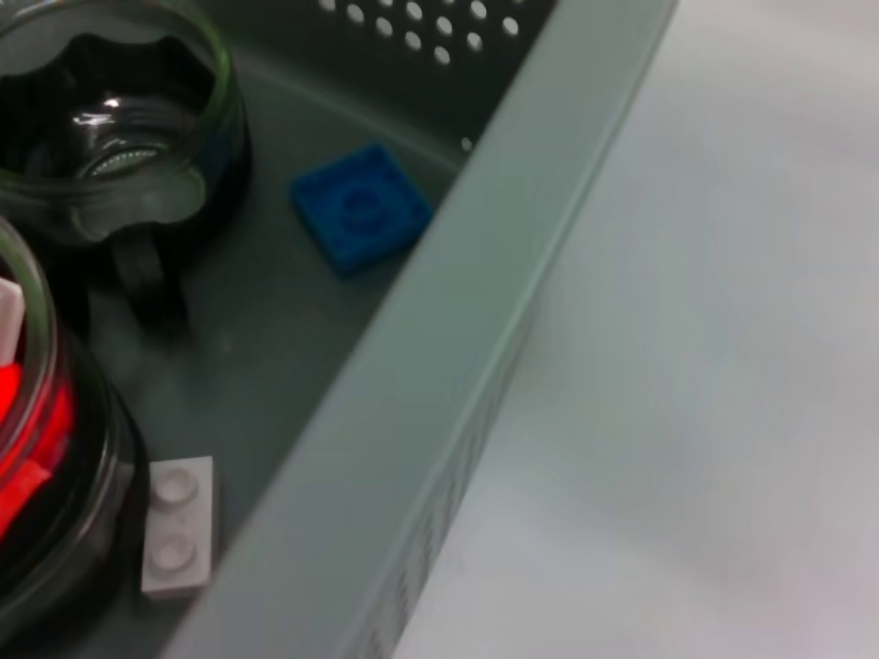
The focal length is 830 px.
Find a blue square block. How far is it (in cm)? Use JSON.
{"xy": [359, 205], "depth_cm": 24.8}
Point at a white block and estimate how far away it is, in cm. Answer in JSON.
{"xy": [181, 525], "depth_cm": 20.0}
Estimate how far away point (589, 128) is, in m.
0.074
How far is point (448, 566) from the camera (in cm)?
20.9
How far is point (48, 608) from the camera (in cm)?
17.1
